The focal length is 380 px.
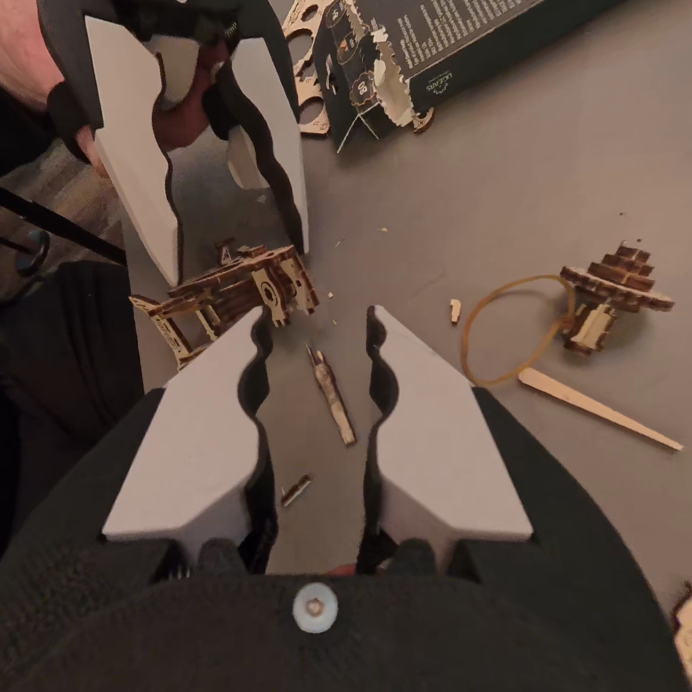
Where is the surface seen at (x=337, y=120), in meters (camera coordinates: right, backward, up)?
(-0.006, -0.220, 0.131)

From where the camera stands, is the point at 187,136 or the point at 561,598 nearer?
the point at 561,598

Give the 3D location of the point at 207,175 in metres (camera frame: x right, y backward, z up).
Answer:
(-0.107, -0.282, 0.131)

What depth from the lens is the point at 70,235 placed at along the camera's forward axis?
0.621 m

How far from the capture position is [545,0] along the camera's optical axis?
174mm

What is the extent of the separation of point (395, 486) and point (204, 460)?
0.037 metres

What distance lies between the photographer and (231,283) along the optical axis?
0.608 ft

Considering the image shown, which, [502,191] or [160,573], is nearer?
[160,573]

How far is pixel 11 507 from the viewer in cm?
24.1

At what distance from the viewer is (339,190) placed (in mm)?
226

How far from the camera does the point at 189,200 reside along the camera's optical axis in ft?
0.924

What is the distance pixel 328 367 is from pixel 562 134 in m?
0.154

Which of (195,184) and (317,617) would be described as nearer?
(317,617)

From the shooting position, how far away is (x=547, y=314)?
0.165m

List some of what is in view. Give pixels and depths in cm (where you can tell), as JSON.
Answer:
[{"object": "gear assembly", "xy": [612, 289], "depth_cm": 13.0}, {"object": "rubber band", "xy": [514, 329]}, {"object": "grey table", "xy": [503, 196], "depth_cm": 18.5}, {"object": "wooden pick", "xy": [598, 409], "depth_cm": 14.5}, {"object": "thin wooden strip", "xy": [329, 392], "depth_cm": 18.9}]

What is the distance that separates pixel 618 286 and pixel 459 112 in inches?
5.18

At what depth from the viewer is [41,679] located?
41 mm

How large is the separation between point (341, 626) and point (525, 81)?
0.240 meters
